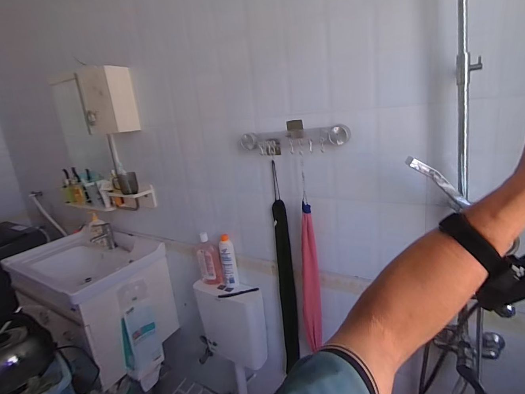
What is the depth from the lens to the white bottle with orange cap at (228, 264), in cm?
128.7
